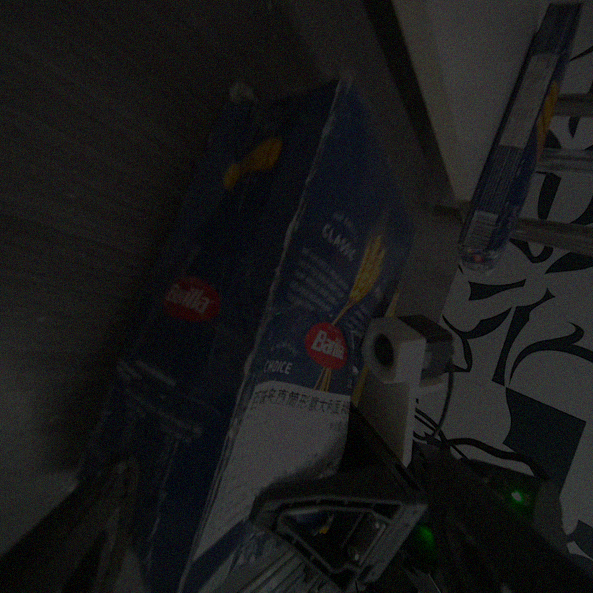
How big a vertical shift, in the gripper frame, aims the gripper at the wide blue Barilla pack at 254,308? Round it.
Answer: Offset is 1 in up.
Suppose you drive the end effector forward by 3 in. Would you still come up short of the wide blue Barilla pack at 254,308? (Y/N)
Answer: N
